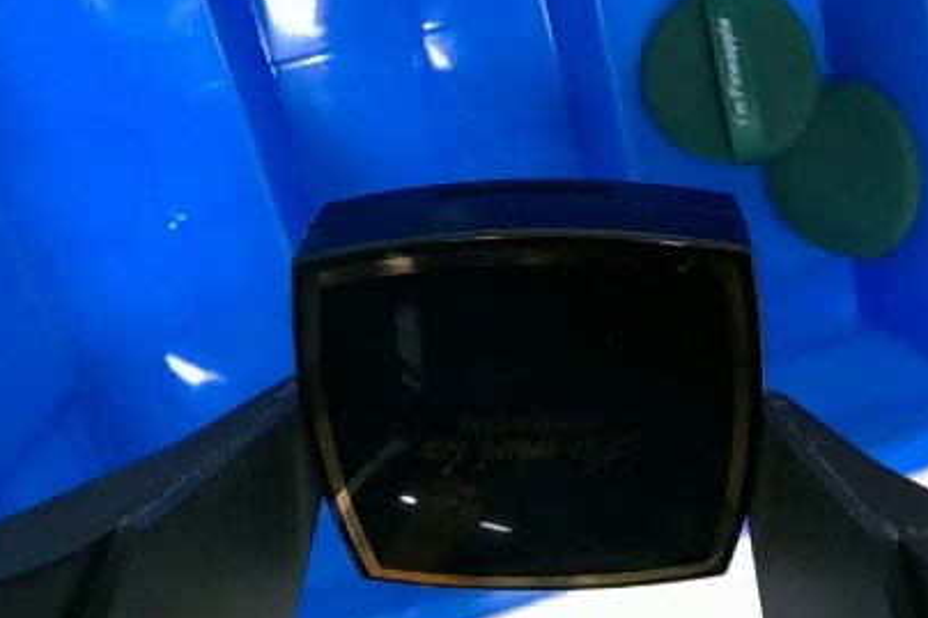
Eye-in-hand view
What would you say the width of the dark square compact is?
~6.6 centimeters
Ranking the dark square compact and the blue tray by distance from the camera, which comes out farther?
The blue tray
